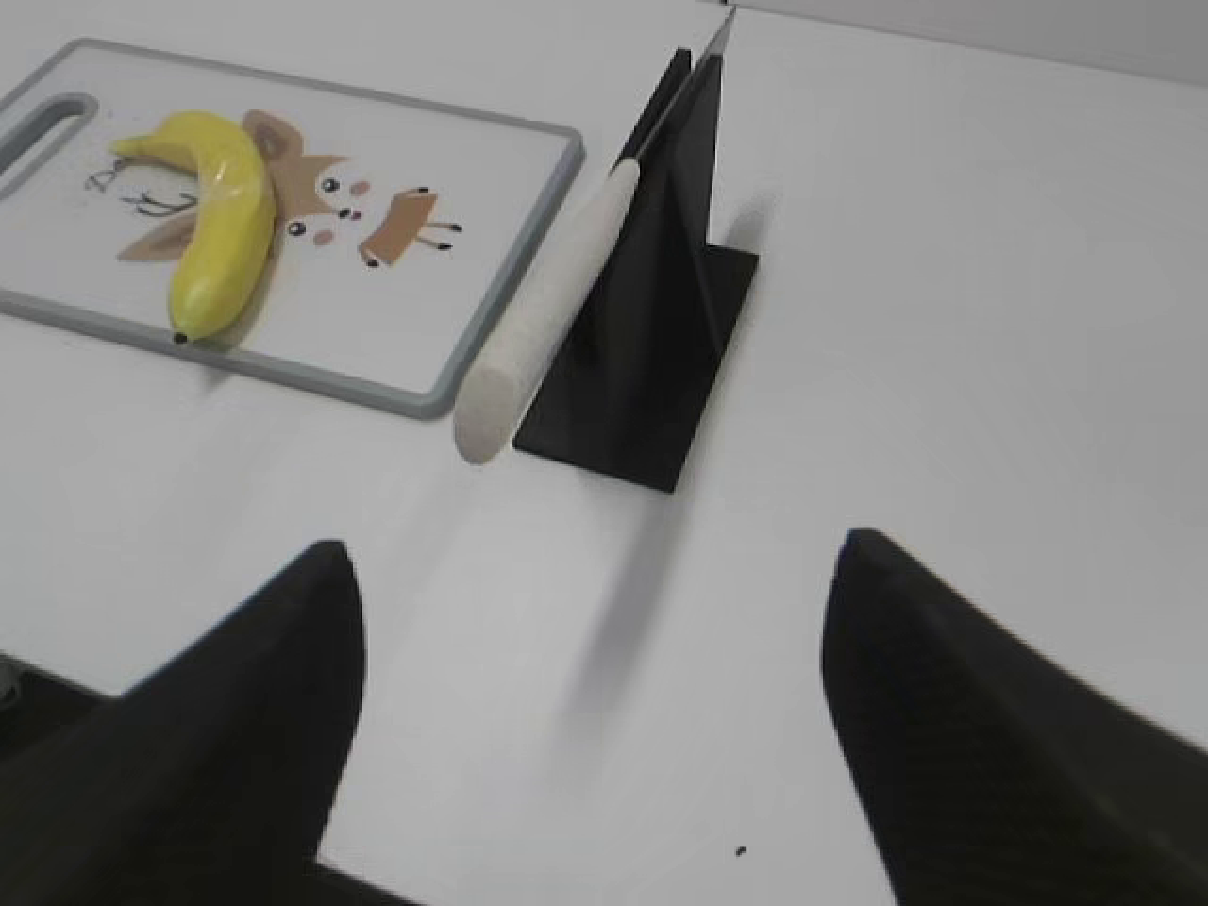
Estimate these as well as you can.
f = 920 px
### How does the handle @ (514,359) compare with the board @ (418,206) in distance from the camera? Answer farther or closer.
Closer

### Does sliding the handle across to the black stand @ (623,397) bring it closer to the camera or take it farther from the camera?
Farther

### Does the handle have a width smaller than 4 cm? Reply YES or NO.
YES

### Which way, left or right, should the black stand @ (623,397) be dragged across the image to reach the board @ (418,206)?
Left

### is the board @ (418,206) down or up from the black stand @ (623,397) in the photo? one word answer
Up

### Where is the board @ (418,206) vertically in the frame compared to the handle, up or down?
Up

